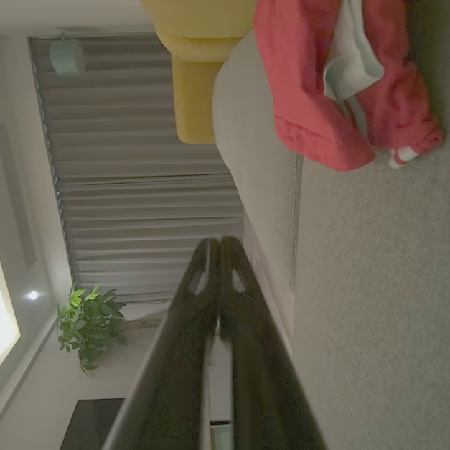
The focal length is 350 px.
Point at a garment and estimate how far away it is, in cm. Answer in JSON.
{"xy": [323, 41], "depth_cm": 16.8}
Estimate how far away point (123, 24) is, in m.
2.838
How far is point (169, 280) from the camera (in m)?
4.269
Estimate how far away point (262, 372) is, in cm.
6.2
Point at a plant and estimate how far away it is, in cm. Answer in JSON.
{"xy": [90, 324], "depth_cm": 334.8}
